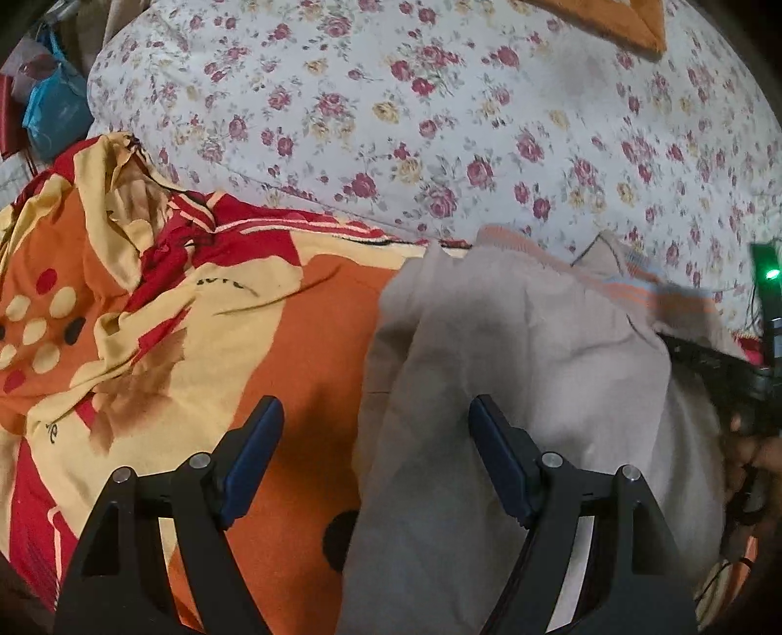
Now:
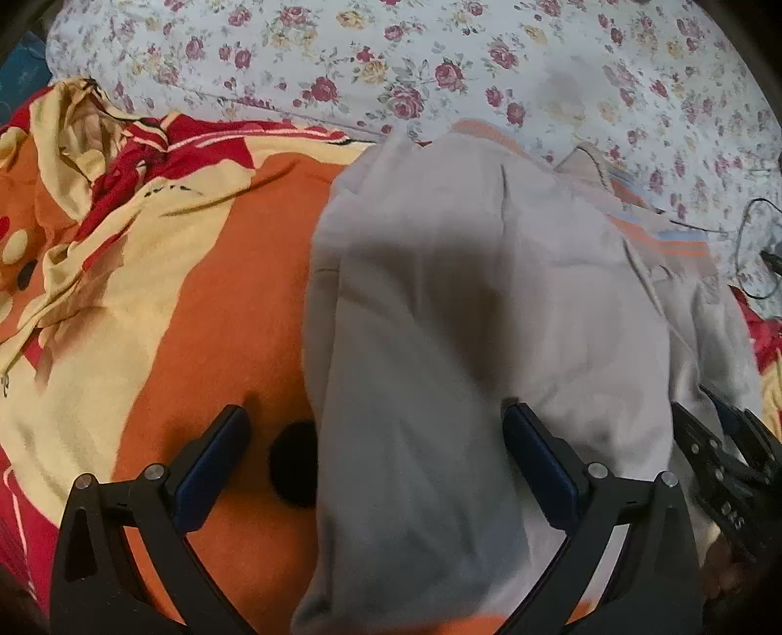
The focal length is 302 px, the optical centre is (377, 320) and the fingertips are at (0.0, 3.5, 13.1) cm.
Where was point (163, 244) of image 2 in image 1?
[222, 341]
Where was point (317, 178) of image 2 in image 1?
[361, 283]
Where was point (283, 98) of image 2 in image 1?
[324, 192]
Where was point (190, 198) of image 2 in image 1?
[244, 297]
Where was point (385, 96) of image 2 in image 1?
[421, 196]
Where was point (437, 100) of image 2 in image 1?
[469, 199]
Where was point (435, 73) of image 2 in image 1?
[467, 171]
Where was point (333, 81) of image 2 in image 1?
[372, 178]
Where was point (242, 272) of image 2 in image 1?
[298, 379]
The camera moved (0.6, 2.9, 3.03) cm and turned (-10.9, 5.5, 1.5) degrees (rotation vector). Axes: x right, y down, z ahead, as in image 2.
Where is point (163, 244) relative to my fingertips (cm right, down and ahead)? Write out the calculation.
Same point in image 1: (222, 341)
Lens distortion: too large to triangulate
Estimated depth: about 14.4 cm
Right of the camera: about -12.8 cm
Down from the camera: about -4.6 cm
Offset = (right, down, depth) - fingertips = (-12.8, -4.6, 14.4) - (0.0, 3.5, 13.1) = (-12.8, -8.1, 1.3) cm
If I closed now, would that point be between the fingertips? no
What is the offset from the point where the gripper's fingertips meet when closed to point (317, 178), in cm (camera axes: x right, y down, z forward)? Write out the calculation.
Same point in image 1: (361, 283)
Lens distortion: too large to triangulate
Estimated depth: about 19.6 cm
Right of the camera: about -4.2 cm
Down from the camera: about -10.2 cm
Offset = (right, down, depth) - fingertips = (-4.2, -10.2, 19.6) - (0.0, 3.5, 13.1) = (-4.2, -13.7, 6.5) cm
If I closed now, would that point be between the fingertips? no
